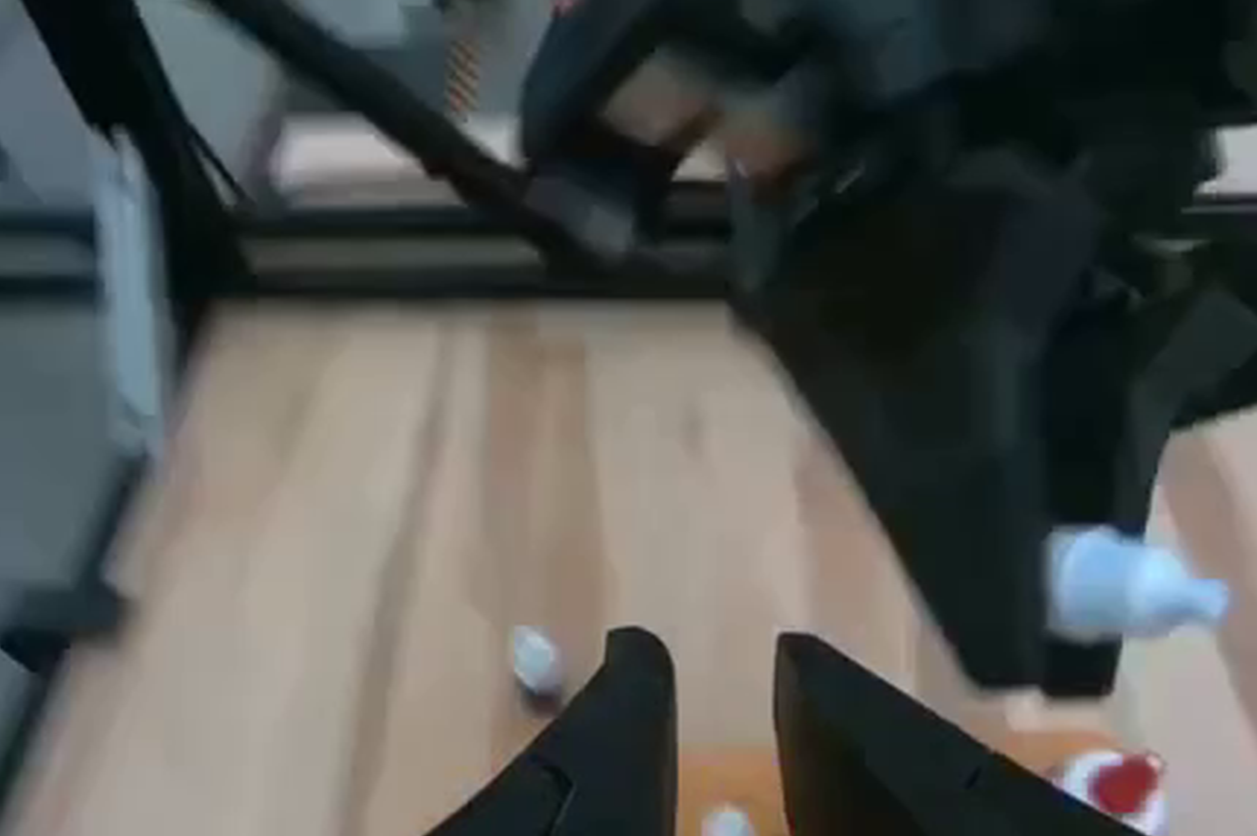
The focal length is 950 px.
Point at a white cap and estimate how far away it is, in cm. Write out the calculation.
Position in the image: (1129, 594)
Opposite edges: (1134, 539), (1141, 635)
Size in pixels = sqrt((1141 - 1134)**2 + (635 - 539)**2) = 96 px
Physical size ~ 1.5 cm
Depth = focal length * physical size / size in pixels = 950 * 1.5 / 96 = 14.8 cm
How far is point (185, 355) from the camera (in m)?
0.53
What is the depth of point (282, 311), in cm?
54.6
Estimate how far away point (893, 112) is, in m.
0.15
